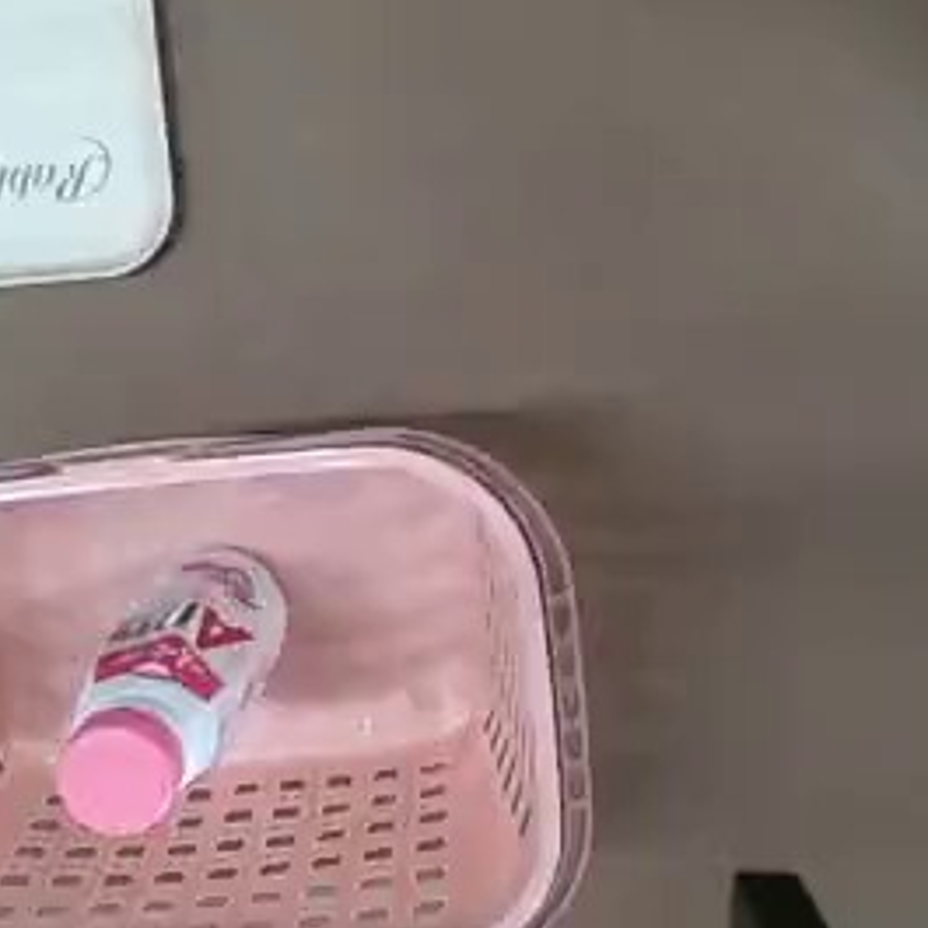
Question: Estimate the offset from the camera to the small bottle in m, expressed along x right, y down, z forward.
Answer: [-0.084, 0.080, 0.483]

